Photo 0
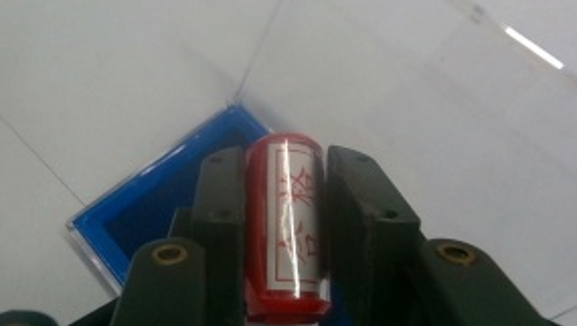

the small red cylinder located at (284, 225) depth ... 0.088 m.
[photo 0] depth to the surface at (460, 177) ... 0.209 m.
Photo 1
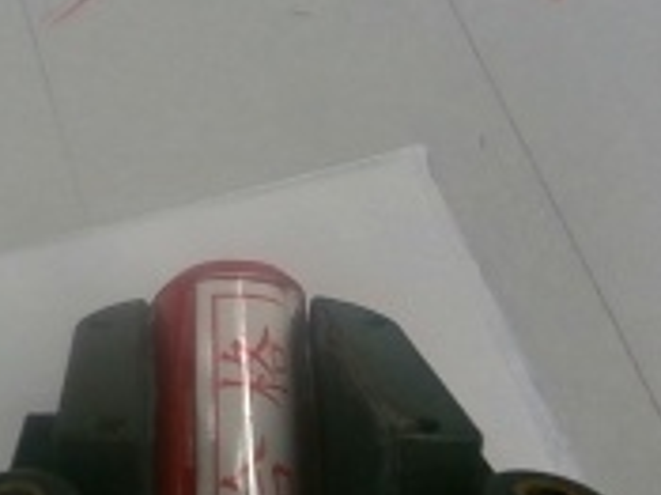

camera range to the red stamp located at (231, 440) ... 0.085 m.
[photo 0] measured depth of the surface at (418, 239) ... 0.076 m.
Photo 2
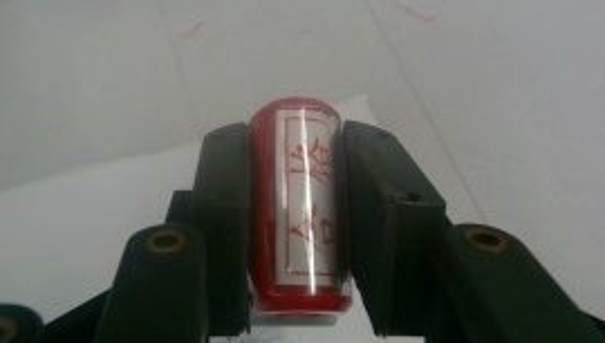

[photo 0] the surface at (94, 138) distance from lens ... 0.189 m.
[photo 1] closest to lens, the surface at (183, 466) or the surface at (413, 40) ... The surface at (183, 466).
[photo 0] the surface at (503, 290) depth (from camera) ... 0.065 m.
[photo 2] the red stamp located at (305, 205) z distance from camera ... 0.088 m.
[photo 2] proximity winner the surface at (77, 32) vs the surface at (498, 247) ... The surface at (498, 247).
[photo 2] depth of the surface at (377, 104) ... 0.204 m.
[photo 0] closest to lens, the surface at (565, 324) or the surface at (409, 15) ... The surface at (565, 324).
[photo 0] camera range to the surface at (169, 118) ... 0.200 m.
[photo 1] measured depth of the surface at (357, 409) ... 0.081 m.
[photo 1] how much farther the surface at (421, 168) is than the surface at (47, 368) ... 0.036 m.
